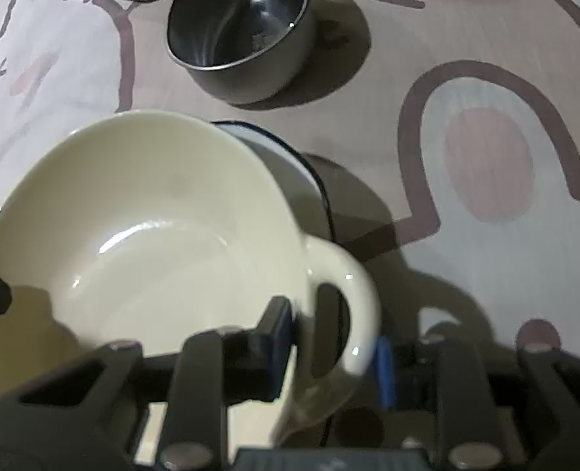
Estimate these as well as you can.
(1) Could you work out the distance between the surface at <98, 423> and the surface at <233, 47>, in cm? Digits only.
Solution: 26.3
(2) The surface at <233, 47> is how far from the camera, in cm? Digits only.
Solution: 28.5
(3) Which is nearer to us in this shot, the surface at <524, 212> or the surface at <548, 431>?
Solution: surface at <548, 431>
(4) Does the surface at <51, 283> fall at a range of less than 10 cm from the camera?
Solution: No
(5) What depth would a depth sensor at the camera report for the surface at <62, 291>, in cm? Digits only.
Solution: 21.9
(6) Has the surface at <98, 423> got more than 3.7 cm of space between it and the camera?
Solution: Yes
